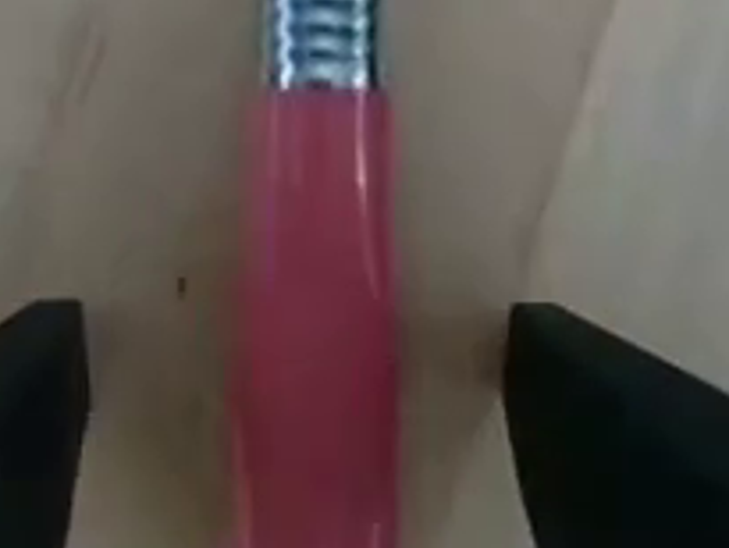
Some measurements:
**Question:** How far from the camera would you say the point at x=517, y=90 is?
**Answer:** That's 11.4 centimeters.

**Question:** How far from the camera would you say the point at x=289, y=154 is?
**Answer:** That's 10.6 centimeters.

**Question:** How far from the camera would you say the point at x=538, y=346 is?
**Answer:** That's 9.8 centimeters.

**Question:** How far from the camera would you say the point at x=666, y=5 is?
**Answer:** That's 11.6 centimeters.

**Question:** How far from the camera would you say the point at x=641, y=457 is?
**Answer:** That's 8.2 centimeters.

**Question:** How far from the camera would you say the point at x=232, y=69 is?
**Answer:** That's 11.2 centimeters.

**Question:** How far into the scene is the point at x=709, y=112, counting from the camera?
**Answer:** The depth is 11.8 centimeters.

